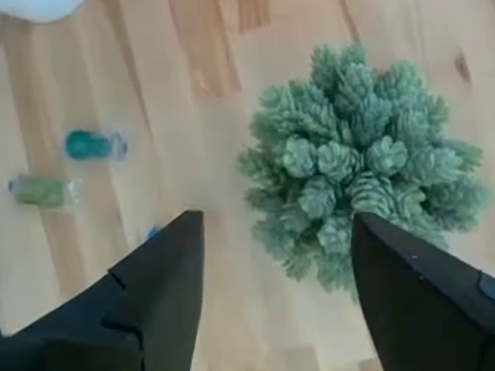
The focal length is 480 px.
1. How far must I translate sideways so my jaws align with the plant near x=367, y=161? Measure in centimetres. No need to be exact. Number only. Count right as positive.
6
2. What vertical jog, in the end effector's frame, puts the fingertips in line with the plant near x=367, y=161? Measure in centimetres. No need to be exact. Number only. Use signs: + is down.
4
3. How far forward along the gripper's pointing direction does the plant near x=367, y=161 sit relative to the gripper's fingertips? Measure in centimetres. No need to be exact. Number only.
15
